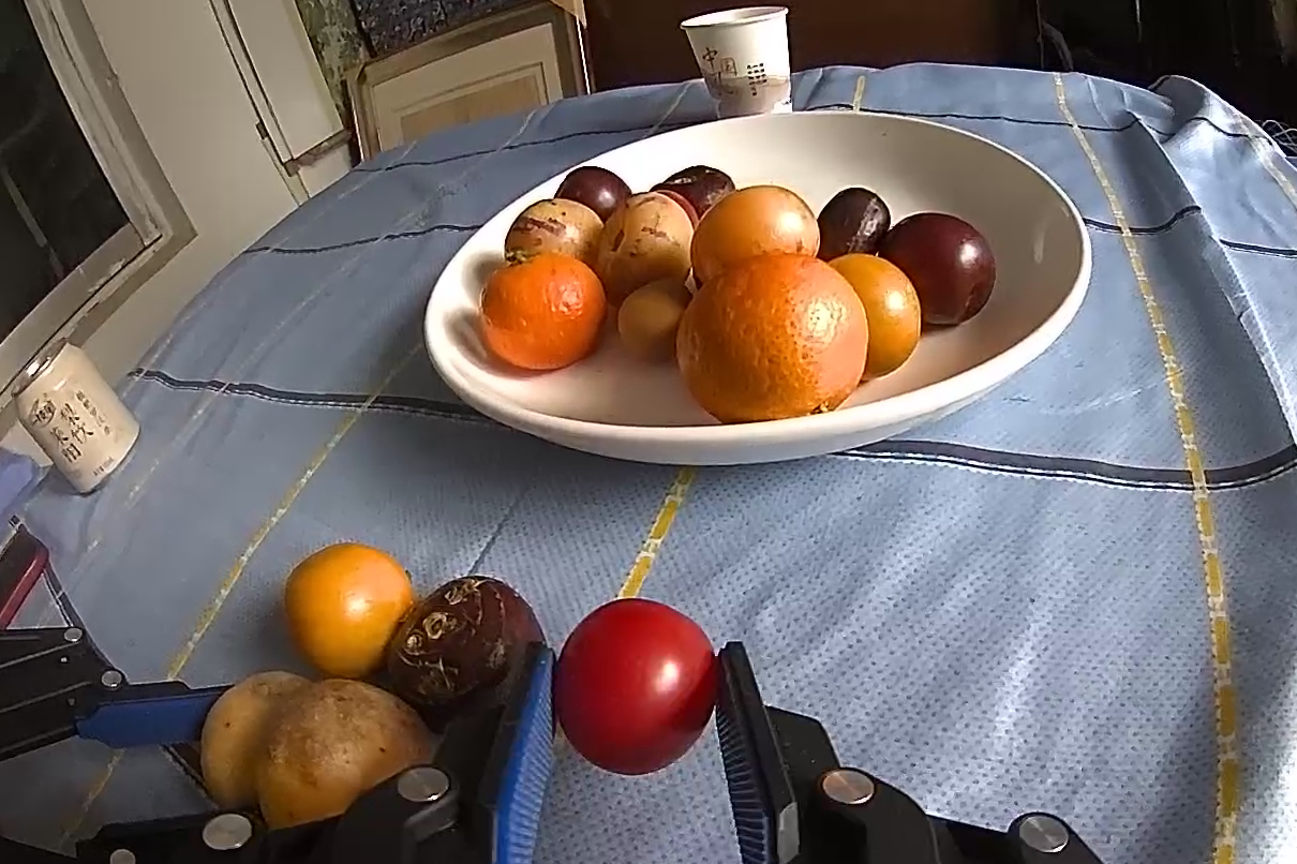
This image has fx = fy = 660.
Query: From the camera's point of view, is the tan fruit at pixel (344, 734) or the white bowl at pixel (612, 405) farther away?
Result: The white bowl
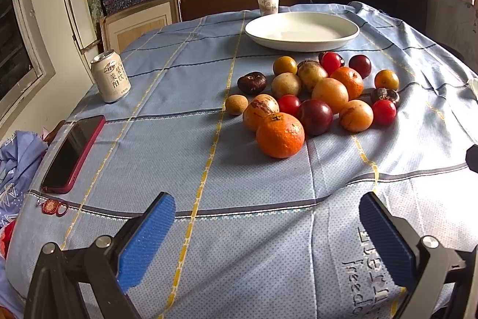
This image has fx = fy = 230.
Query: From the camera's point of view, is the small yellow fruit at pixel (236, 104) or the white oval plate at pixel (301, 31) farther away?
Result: The white oval plate
